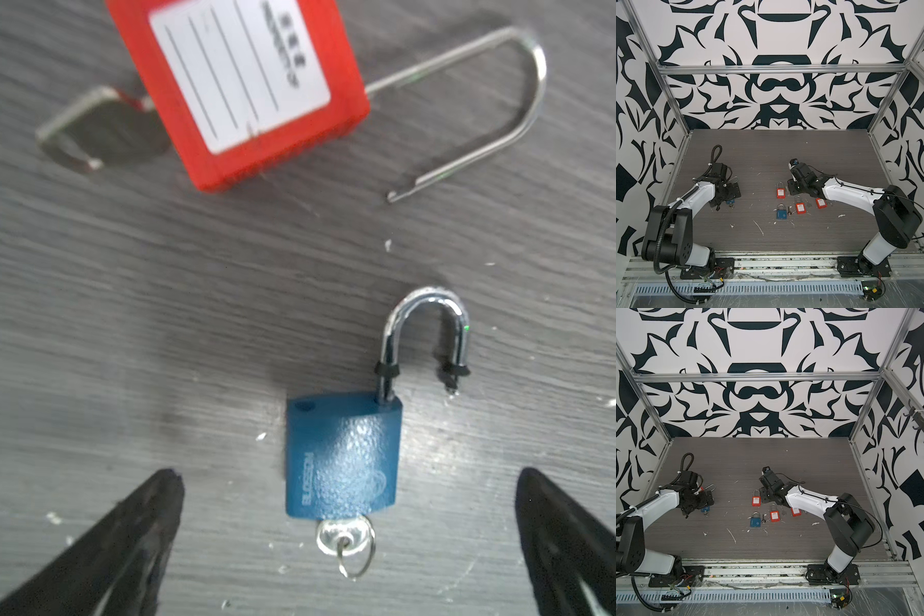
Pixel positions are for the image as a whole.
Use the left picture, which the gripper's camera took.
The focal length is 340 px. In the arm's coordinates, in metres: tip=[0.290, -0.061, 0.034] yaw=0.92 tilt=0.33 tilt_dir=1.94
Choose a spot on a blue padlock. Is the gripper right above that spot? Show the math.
Blue padlock: at (341, 458)
Going straight down, the gripper lands at: (332, 459)
Offset right in the picture ≈ 0.003 m
Offset up in the picture ≈ 0.001 m
Picture right, in the arm's axes = (cos(yaw), sin(yaw)) = (cos(0.92), sin(0.92)) = (0.606, 0.796)
Picture up, in the arm's axes = (-sin(yaw), cos(yaw)) = (-0.796, 0.606)
Move = offset right × picture right + offset up × picture up = 0.003 × (0.606, 0.796) + 0.001 × (-0.796, 0.606) = (0.001, 0.003) m
New position = tip + move = (0.290, -0.061) + (0.001, 0.003) = (0.291, -0.058) m
Length of the move = √(0.001² + 0.003²) = 0.003 m
Lined up (within 0.02 m)? 0.003 < 0.02, so yes
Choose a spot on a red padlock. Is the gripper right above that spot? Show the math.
Red padlock: at (244, 85)
Going straight down, the gripper lands at: (332, 459)
Offset right in the picture ≈ -0.021 m
Offset up in the picture ≈ 0.096 m
Picture right, in the arm's axes = (cos(yaw), sin(yaw)) = (cos(0.92), sin(0.92)) = (0.606, 0.796)
Picture up, in the arm's axes = (-sin(yaw), cos(yaw)) = (-0.796, 0.606)
Move = offset right × picture right + offset up × picture up = -0.021 × (0.606, 0.796) + 0.096 × (-0.796, 0.606) = (-0.089, 0.041) m
New position = tip + move = (0.290, -0.061) + (-0.089, 0.041) = (0.201, -0.020) m
Length of the move = √((-0.089)² + 0.041²) = 0.098 m
Lined up (within 0.02 m)? 0.098 ≥ 0.02, so no
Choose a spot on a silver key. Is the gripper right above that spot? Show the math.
Silver key: at (341, 535)
Going straight down, the gripper lands at: (332, 459)
Offset right in the picture ≈ 0.005 m
Offset up in the picture ≈ -0.040 m
Picture right, in the arm's axes = (cos(yaw), sin(yaw)) = (cos(0.92), sin(0.92)) = (0.606, 0.796)
Picture up, in the arm's axes = (-sin(yaw), cos(yaw)) = (-0.796, 0.606)
Move = offset right × picture right + offset up × picture up = 0.005 × (0.606, 0.796) + (-0.040) × (-0.796, 0.606) = (0.035, -0.020) m
New position = tip + move = (0.290, -0.061) + (0.035, -0.020) = (0.325, -0.081) m
Length of the move = √(0.035² + (-0.020)²) = 0.040 m
Lined up (within 0.02 m)? 0.040 ≥ 0.02, so no
